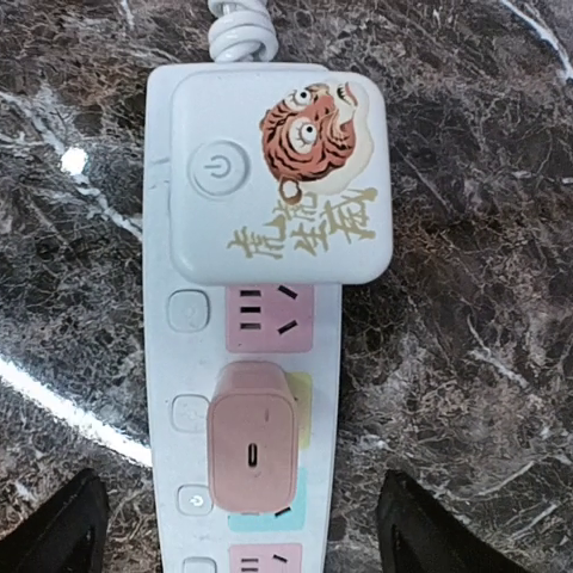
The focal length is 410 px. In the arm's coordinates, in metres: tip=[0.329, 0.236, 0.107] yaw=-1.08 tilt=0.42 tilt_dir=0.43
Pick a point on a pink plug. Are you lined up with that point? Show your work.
Pink plug: at (252, 429)
Spot straight below the gripper: (243, 457)
Gap right in the picture ~ 0.003 m
Gap up in the picture ~ 0.010 m
Picture right, in the arm's axes = (cos(yaw), sin(yaw)) = (cos(-1.08), sin(-1.08)) = (0.471, -0.882)
Picture up, in the arm's axes = (-sin(yaw), cos(yaw)) = (0.882, 0.471)
Move = gap right * picture right + gap up * picture up = 0.003 * (0.471, -0.882) + 0.010 * (0.882, 0.471) = (0.010, 0.002) m
New position = tip + move = (0.329, 0.236) + (0.010, 0.002) = (0.339, 0.238) m
Distance to move = sqrt(0.010**2 + 0.002**2) = 0.010 m
Lined up (within 0.02 m)? 0.010 < 0.02, so yes
